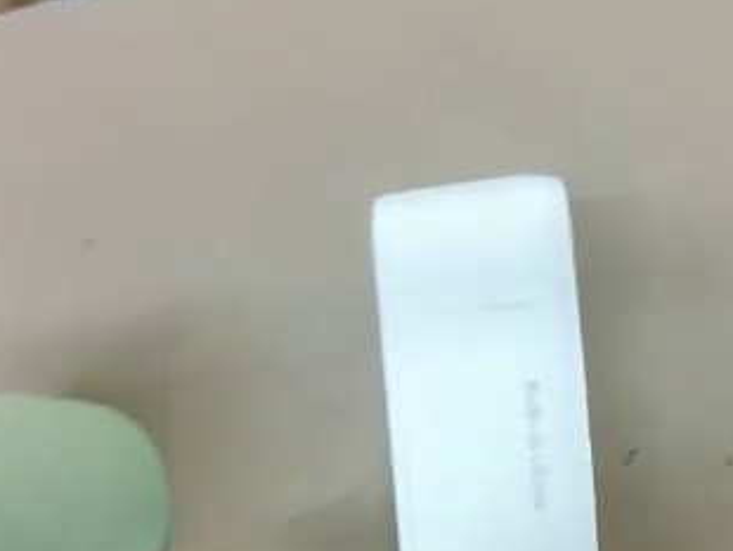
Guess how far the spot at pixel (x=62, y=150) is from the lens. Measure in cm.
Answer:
From the viewpoint of this photo, the spot at pixel (x=62, y=150) is 30.4 cm away.
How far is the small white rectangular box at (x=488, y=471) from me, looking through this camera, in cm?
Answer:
Relative to the camera, the small white rectangular box at (x=488, y=471) sits at a depth of 19.3 cm.
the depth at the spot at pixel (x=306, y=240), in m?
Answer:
In this image, the depth of the spot at pixel (x=306, y=240) is roughly 0.278 m.
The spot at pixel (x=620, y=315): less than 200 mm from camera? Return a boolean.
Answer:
False
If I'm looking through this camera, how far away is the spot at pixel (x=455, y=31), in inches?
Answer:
The camera is separated from the spot at pixel (x=455, y=31) by 10.8 in.
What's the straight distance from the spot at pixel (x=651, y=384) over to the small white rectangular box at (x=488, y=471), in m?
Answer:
The distance from the spot at pixel (x=651, y=384) to the small white rectangular box at (x=488, y=471) is 0.078 m.
